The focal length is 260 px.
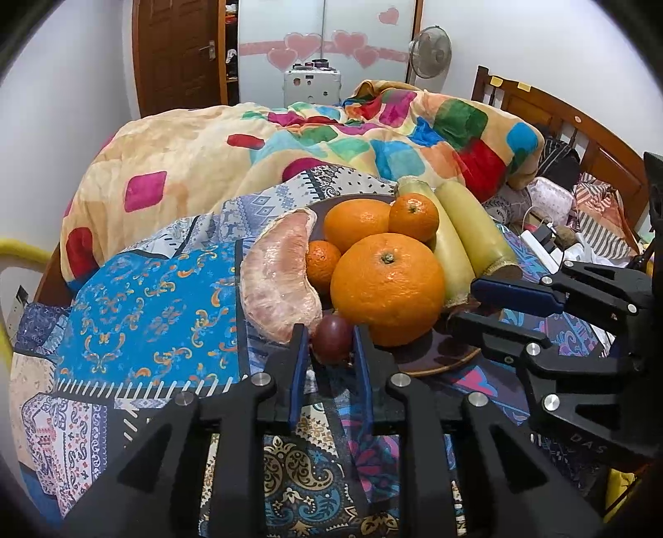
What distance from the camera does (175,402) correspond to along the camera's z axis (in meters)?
0.060

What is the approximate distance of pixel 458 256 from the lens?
158 millimetres

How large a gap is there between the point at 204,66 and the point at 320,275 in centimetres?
252.7

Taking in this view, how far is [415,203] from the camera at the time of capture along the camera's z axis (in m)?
0.150

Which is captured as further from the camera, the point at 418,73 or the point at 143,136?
the point at 418,73

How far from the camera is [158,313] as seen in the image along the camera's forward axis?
0.546ft

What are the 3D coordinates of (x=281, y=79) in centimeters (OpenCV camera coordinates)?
(-36.8, -137.1, 146.8)

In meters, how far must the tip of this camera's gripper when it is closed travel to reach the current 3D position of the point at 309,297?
0.025

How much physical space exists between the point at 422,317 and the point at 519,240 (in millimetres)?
232

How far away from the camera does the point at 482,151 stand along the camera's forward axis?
0.496m

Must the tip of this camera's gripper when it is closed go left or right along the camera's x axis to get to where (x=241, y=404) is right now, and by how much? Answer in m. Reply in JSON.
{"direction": "left", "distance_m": 0.027}

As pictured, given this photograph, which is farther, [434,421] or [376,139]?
[376,139]

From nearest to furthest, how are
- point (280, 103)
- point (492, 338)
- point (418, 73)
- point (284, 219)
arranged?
point (492, 338)
point (284, 219)
point (418, 73)
point (280, 103)

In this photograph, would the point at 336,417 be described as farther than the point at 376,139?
No

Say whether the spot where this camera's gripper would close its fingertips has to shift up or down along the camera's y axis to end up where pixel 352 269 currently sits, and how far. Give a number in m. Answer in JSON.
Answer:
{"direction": "up", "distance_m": 0.034}

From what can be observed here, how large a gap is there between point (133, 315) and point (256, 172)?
28.3cm

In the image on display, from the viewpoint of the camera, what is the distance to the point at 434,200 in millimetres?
184

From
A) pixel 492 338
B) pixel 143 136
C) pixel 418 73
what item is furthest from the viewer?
pixel 418 73

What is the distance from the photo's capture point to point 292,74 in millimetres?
1228

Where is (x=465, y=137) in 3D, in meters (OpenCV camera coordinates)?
(0.349, -0.340, 0.539)

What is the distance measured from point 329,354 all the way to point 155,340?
0.135 m

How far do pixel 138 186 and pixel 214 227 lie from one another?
0.213 meters

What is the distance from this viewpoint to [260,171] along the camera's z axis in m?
0.366

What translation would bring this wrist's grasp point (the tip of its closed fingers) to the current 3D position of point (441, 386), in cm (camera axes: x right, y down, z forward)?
(7.0, 4.1, 0.8)

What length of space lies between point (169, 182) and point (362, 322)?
0.424 meters

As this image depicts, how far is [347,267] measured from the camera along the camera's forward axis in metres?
0.135

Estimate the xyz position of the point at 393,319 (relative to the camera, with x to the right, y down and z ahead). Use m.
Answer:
(0.030, 0.026, 0.120)
